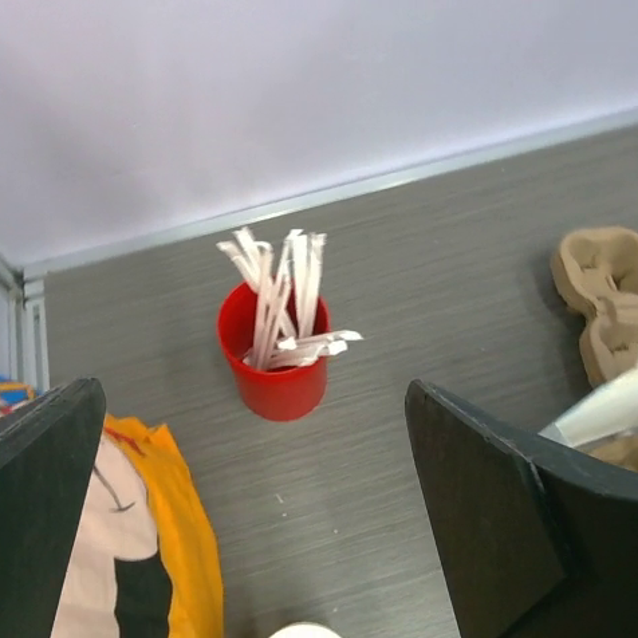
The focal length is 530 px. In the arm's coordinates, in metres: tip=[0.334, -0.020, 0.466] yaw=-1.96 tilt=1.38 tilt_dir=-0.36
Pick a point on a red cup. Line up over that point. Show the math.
Red cup: pixel (280, 394)
Going straight down, the gripper lands at: (306, 548)
Gap right in the image ≈ -0.017 m
Gap up in the image ≈ 0.134 m
Image right, in the arm's axes = (cos(yaw), sin(yaw)) = (cos(-1.96), sin(-1.96)) = (-0.379, -0.925)
Image up, in the arm's axes = (-sin(yaw), cos(yaw)) = (0.925, -0.379)
Move = gap right * image right + gap up * image up = -0.017 * (-0.379, -0.925) + 0.134 * (0.925, -0.379) = (0.130, -0.035) m
New position = tip + move = (0.334, -0.020) + (0.130, -0.035) = (0.464, -0.055) m
Length of the move = sqrt(0.130^2 + (-0.035)^2) = 0.135 m
Lined up already (within 0.02 m)? 0.135 >= 0.02, so no
